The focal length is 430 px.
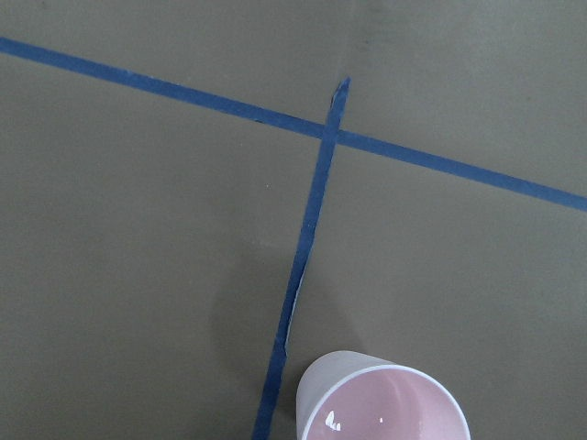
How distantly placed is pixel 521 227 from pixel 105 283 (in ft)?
0.900

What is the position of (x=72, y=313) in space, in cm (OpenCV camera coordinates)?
(-13.0, 5.3, 25.1)

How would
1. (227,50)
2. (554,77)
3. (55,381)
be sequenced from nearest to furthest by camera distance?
(55,381), (227,50), (554,77)

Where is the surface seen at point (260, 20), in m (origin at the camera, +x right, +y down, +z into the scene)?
(-0.023, -0.135, 0.284)

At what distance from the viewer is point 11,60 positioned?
26.0 centimetres

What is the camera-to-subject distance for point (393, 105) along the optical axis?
29.0 centimetres

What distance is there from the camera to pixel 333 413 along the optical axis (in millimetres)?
262

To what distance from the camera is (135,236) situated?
0.854 ft

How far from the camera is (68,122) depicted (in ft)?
0.858

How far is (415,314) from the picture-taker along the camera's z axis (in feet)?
0.911

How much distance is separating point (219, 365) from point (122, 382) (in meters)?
0.057

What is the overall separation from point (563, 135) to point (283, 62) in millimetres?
206

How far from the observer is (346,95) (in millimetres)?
287

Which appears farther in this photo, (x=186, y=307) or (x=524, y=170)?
(x=524, y=170)

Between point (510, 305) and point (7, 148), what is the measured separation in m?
0.334

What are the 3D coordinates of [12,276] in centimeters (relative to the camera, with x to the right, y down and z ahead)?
(-16.5, 3.2, 24.9)

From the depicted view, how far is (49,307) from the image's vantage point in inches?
9.85

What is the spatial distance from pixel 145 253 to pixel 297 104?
0.136 m

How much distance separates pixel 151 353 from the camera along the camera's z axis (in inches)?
10.03

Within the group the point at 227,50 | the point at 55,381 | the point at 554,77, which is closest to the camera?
the point at 55,381

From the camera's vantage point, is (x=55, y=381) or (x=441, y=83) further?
(x=441, y=83)

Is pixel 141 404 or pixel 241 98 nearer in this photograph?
pixel 141 404

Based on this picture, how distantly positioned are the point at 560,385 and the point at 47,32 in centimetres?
40.4
